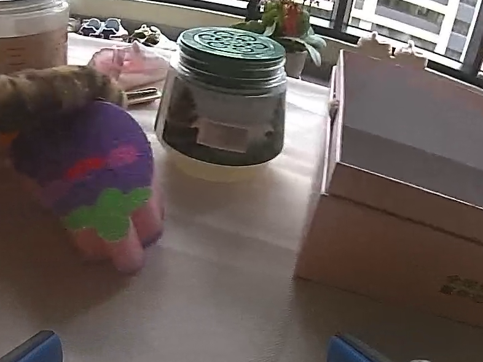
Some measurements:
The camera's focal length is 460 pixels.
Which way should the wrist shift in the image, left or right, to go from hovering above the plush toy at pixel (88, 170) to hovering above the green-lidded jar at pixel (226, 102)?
right
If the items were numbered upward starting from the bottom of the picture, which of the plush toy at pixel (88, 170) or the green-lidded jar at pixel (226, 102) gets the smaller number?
the plush toy
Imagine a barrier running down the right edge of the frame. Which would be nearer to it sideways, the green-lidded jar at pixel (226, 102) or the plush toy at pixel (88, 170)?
the green-lidded jar
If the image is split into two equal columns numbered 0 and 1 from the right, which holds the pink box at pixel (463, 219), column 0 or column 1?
column 0
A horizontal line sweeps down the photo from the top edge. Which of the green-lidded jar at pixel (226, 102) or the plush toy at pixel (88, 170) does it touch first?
the green-lidded jar
